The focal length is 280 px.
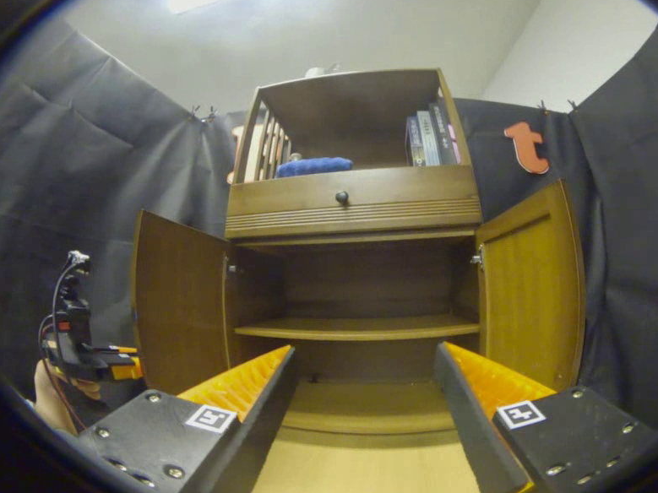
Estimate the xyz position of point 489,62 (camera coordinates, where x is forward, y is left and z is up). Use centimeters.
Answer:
(159.2, -139.8, 193.3)

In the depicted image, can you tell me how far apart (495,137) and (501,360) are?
1.01 metres

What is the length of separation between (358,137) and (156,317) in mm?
971

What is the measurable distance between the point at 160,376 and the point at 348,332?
40.7cm

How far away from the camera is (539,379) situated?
239 millimetres

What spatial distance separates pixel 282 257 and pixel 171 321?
536mm

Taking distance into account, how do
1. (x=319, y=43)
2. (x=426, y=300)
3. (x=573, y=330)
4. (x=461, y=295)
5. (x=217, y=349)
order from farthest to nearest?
(x=319, y=43) → (x=426, y=300) → (x=461, y=295) → (x=217, y=349) → (x=573, y=330)

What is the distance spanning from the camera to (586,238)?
69.8 cm

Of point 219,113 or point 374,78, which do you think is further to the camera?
point 219,113

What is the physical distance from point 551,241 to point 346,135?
0.94 m

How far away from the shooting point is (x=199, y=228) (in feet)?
3.39

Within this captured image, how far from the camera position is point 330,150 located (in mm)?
1009

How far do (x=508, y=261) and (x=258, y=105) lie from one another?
84.3cm

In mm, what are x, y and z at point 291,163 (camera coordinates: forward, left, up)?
(630, 95, 228)

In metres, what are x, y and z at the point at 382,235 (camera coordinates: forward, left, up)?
(0.534, -0.106, 0.026)

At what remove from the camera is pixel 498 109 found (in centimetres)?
92.5

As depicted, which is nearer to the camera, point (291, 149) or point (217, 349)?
point (217, 349)

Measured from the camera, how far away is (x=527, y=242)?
0.980ft

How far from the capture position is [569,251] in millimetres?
204

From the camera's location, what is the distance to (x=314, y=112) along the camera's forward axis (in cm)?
88.5

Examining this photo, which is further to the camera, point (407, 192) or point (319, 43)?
point (319, 43)

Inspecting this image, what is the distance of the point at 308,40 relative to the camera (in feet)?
5.26

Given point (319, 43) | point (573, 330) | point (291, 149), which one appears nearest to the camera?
point (573, 330)
